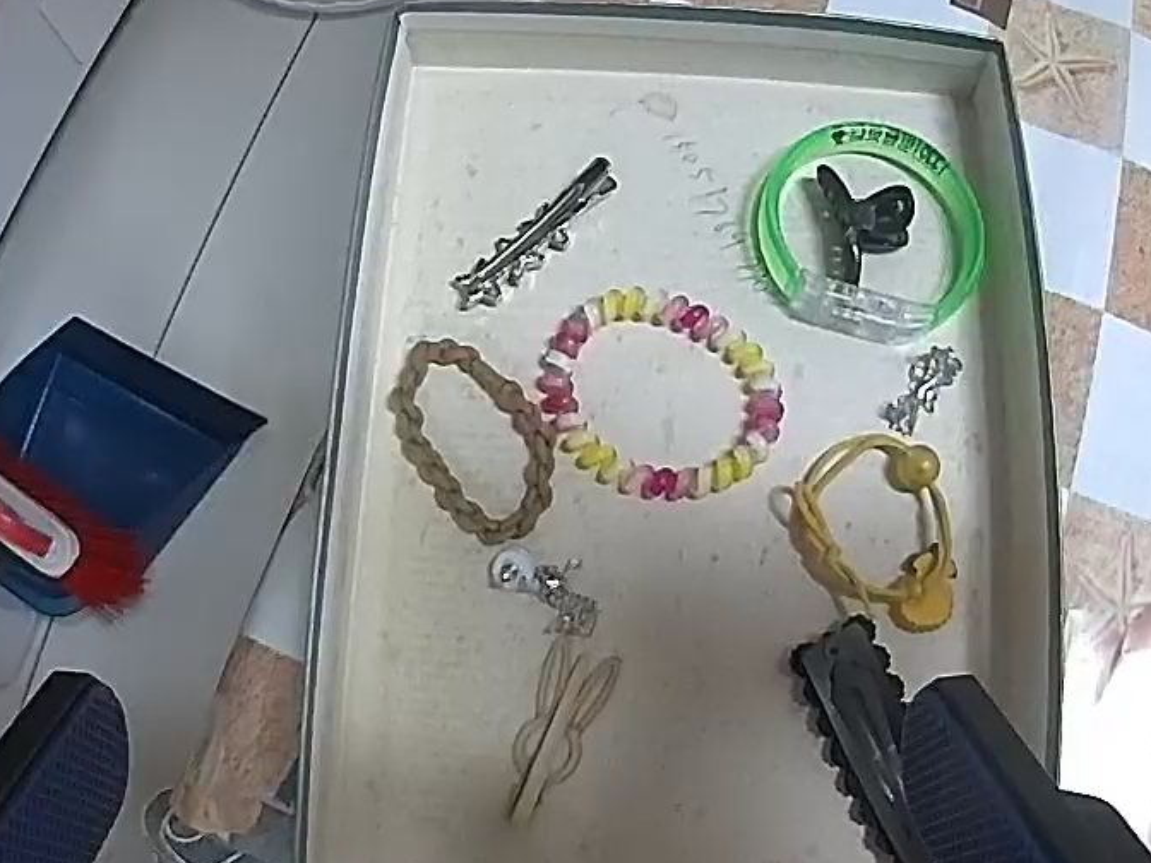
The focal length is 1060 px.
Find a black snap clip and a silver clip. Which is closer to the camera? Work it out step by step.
Black snap clip: at (862, 750), depth ≈ 28.8 cm
Silver clip: at (531, 254), depth ≈ 34.2 cm
Comparison: 28.8 < 34.2
Closer to the camera: black snap clip
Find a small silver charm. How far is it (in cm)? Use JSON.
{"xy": [922, 391], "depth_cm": 32.1}
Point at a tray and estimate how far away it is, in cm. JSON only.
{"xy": [1021, 324], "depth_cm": 30.6}
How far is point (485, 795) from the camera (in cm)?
29.8
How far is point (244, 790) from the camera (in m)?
0.311
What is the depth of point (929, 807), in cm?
10.3
